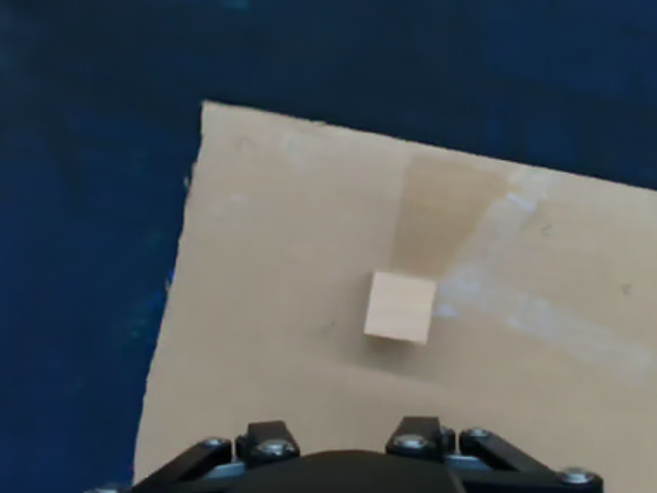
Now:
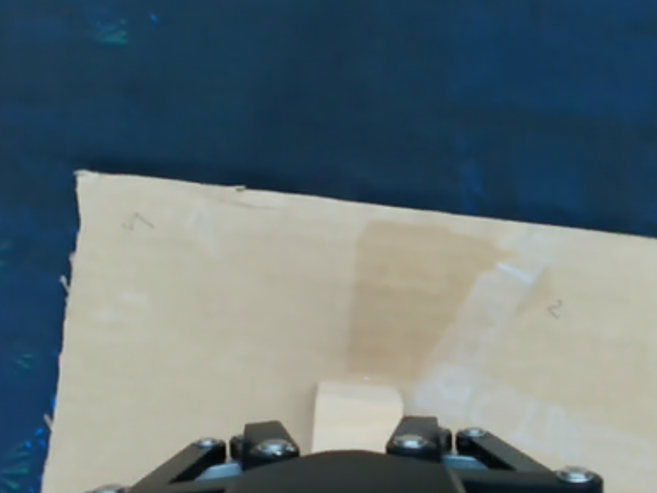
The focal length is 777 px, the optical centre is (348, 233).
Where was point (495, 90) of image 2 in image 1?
[515, 66]
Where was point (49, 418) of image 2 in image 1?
[167, 284]
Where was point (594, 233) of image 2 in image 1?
[579, 177]
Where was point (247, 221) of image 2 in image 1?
[325, 149]
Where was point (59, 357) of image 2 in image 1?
[179, 239]
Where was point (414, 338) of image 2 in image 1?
[442, 244]
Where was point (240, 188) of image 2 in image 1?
[322, 123]
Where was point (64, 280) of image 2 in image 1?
[187, 181]
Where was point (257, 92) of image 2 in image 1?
[339, 54]
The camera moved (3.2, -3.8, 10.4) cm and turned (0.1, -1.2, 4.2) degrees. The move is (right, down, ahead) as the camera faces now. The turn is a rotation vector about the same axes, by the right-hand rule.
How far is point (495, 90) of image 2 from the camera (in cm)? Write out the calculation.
In image 1: (515, 66)
Lens distortion: small
With the camera's turn undone = (515, 66) rotated by (-0.1, 1.2, -4.2) degrees = (519, 54)
Disparity in y = 54 − 90 = -36 px
Pixels from centre = 54 − 233 = -179 px
Depth = (focal length × move down − pixels from centre × move ahead) ÷ disparity = (777 × (-3.8) − (-179) × 10.4) ÷ (-36) = (-2952.6 − (-1861.6)) ÷ (-36) = -1091 ÷ (-36) = 30.3 cm
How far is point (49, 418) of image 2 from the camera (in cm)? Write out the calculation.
In image 1: (167, 284)
Lens distortion: small
With the camera's turn undone = (167, 284) rotated by (-0.1, 1.2, -4.2) degrees = (188, 298)
Disparity in x = 188 − 49 = 139 px
Pixels from centre = 188 − 348 = -160 px
Depth = (focal length × move right − pixels from centre × move ahead) ÷ disparity = (777 × 3.2 − (-160) × 10.4) ÷ 139 = (2486.4 − (-1664)) ÷ 139 = 4150.4 ÷ 139 = 29.9 cm
